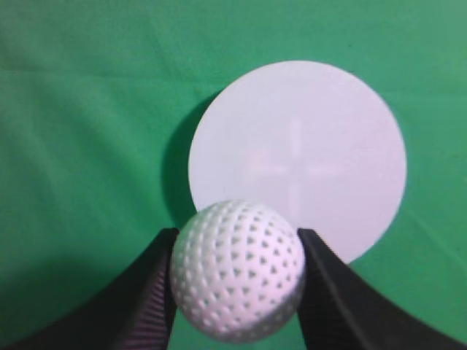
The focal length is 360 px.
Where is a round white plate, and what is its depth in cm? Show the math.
Position in the image: (297, 138)
Endpoints: (203, 116), (404, 187)
Size in pixels = sqrt((404 - 203)^2 + (187 - 116)^2) = 213 px
Real size ≈ 11.9 cm
Distance = focal length * real size / size in pixels = 360 * 11.9 / 213 = 20.1 cm
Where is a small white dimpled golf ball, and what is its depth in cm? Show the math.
Position in the image: (237, 264)
Endpoints: (170, 271), (303, 271)
Size in pixels = 303 - 170 = 133 px
Real size ≈ 3.6 cm
Distance = focal length * real size / size in pixels = 360 * 3.6 / 133 = 9.7 cm
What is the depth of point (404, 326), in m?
0.068
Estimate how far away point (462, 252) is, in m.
0.196
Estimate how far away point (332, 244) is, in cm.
20.4
